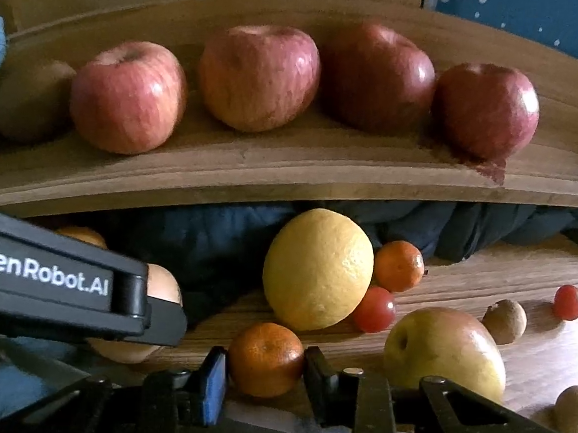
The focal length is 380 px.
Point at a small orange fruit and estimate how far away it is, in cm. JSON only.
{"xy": [398, 270], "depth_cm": 20.5}
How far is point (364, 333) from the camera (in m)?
0.20
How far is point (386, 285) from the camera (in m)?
0.21
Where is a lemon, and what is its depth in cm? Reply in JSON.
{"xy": [317, 263], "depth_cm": 17.4}
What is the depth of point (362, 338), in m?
0.20
